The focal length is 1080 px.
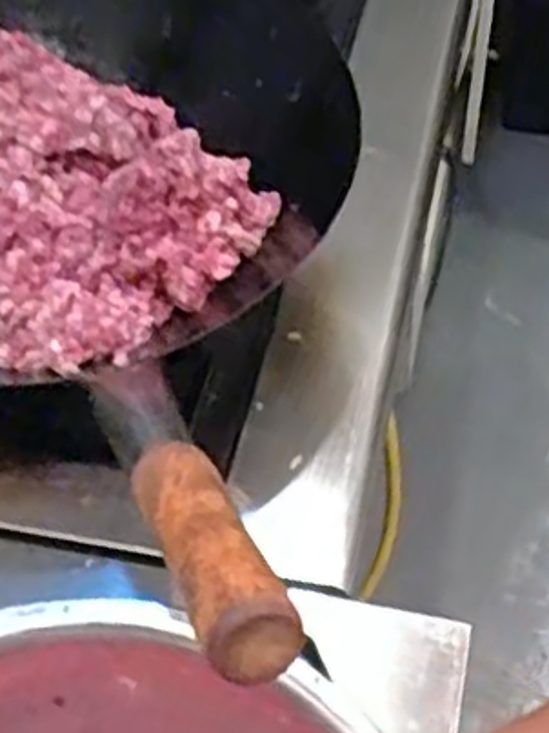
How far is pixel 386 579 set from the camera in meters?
1.366

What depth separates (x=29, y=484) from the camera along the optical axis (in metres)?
0.604

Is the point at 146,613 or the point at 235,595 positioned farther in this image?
the point at 146,613

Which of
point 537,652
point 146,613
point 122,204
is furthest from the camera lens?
point 537,652

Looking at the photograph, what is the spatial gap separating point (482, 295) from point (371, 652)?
48.56 inches

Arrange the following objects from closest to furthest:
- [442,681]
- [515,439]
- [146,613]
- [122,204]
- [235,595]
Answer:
[235,595] < [146,613] < [442,681] < [122,204] < [515,439]

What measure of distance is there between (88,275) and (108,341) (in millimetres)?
38

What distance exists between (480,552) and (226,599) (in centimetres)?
114.2

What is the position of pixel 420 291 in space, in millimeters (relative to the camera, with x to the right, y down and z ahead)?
(220, -110, 1636)

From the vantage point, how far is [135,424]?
0.470 meters

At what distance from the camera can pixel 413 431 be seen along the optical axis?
150.5 centimetres

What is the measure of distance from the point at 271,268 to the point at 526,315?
43.86 inches

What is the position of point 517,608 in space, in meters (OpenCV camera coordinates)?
(0.323, 0.321, 1.396)

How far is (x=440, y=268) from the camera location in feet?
5.663

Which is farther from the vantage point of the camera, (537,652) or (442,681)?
(537,652)

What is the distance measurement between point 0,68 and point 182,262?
0.143 m

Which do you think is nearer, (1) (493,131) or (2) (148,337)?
(2) (148,337)

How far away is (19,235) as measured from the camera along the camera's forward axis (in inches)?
24.15

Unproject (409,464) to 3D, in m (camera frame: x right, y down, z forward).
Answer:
(0.187, 0.135, 1.478)

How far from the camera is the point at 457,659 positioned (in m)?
0.533

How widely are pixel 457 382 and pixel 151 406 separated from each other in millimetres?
1136

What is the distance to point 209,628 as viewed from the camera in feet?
1.121

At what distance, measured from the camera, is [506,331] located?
1.671 meters
